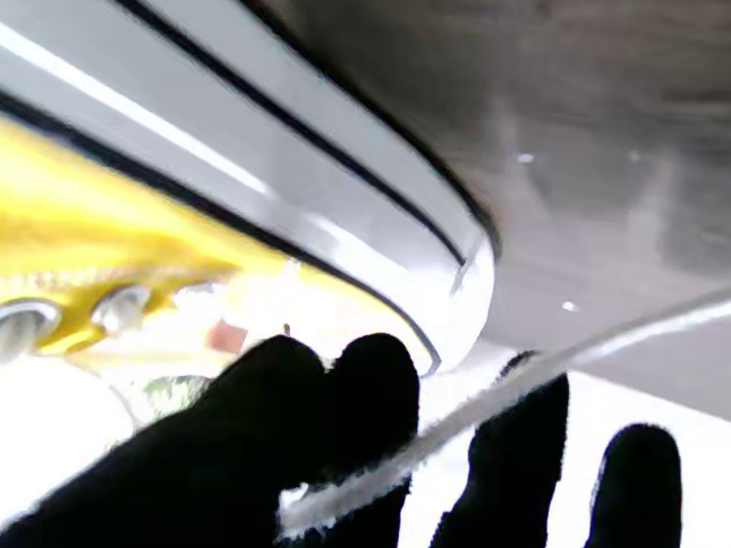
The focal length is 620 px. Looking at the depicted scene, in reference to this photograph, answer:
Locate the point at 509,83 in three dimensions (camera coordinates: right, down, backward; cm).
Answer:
(2.1, -2.7, -8.8)

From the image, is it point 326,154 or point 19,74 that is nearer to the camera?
point 19,74

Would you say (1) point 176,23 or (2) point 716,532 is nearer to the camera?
(1) point 176,23

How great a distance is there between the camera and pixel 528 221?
5.84 inches

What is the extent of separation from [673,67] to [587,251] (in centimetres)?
8.8

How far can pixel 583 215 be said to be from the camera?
0.420 feet

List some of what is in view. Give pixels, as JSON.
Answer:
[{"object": "white lace", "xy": [356, 486]}]

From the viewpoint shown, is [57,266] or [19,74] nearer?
[19,74]

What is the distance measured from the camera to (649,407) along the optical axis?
16.09 inches

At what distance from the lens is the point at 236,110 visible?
9.5cm

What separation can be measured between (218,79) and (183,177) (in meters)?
0.015

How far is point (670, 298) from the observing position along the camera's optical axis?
16.7 cm

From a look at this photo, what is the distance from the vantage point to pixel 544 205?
0.131 m

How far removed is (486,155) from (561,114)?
28 millimetres

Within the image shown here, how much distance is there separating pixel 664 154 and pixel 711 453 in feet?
1.257

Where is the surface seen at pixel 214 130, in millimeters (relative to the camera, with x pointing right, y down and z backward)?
(-21, -20, -94)

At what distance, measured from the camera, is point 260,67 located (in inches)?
3.81

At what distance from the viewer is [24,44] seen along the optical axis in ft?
0.247
